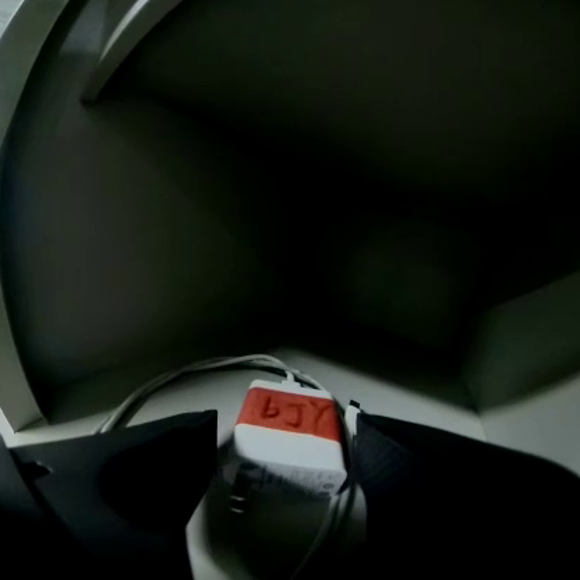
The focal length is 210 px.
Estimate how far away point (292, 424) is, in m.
0.073
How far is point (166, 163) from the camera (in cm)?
12.8
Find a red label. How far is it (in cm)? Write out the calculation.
Location: (276, 410)
Endpoints: (244, 404), (338, 421)
Size in the image = √((338 − 244)² + (421 − 404)²) = 96 px
Physical size ≈ 3.8 cm
Depth = focal length × physical size / size in the image = 210 × 3.8 / 96 = 8.3 cm
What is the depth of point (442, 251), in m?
0.273
